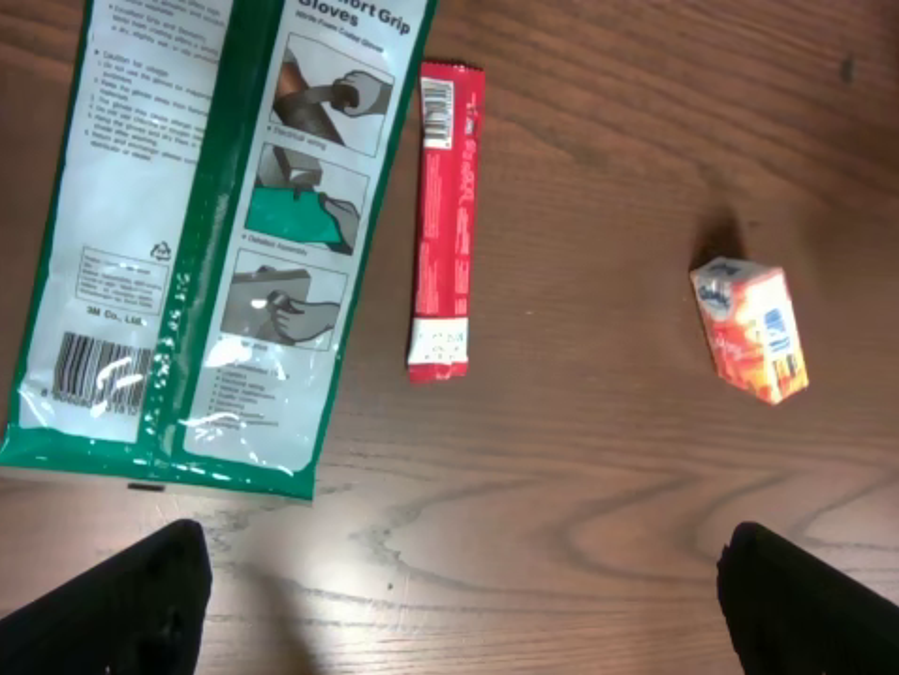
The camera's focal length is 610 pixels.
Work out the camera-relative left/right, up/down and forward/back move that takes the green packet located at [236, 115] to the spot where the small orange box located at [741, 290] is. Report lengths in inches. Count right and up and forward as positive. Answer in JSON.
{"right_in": 9.7, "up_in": -2.7, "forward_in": 2.5}
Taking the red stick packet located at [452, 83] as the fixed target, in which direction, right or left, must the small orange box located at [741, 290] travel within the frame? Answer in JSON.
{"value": "left"}
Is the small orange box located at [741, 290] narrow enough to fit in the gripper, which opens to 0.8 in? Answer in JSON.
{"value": false}
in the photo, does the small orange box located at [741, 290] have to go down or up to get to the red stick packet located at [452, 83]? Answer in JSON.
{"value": "up"}
